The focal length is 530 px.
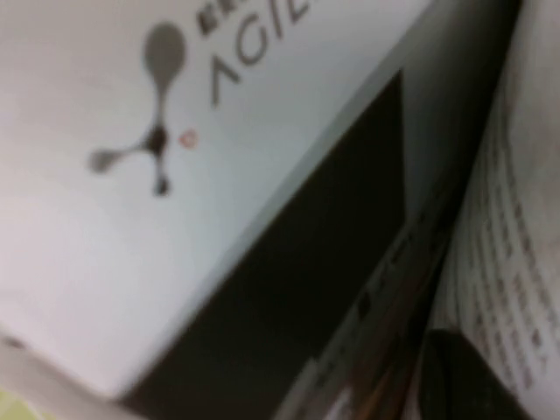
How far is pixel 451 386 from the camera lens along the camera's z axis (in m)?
0.09

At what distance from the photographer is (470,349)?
0.10m
